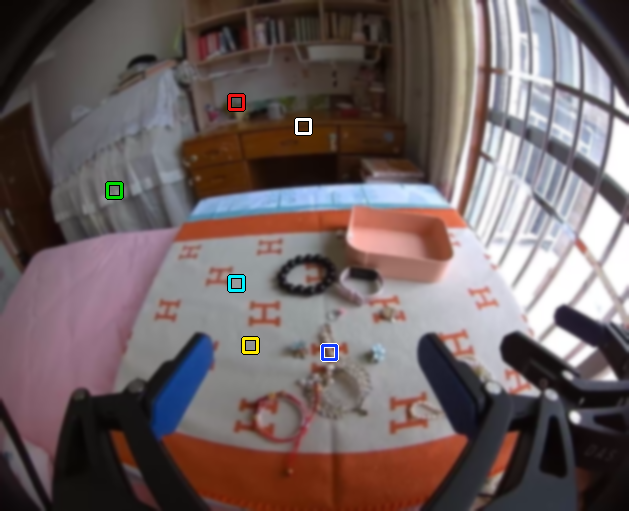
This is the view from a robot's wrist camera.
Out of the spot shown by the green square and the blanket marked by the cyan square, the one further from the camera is the spot shown by the green square.
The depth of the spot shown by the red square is 132.4 cm.
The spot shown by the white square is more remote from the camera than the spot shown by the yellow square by 73.0 cm.
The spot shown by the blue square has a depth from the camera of 28.4 cm.
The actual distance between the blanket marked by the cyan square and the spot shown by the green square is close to 141.8 cm.
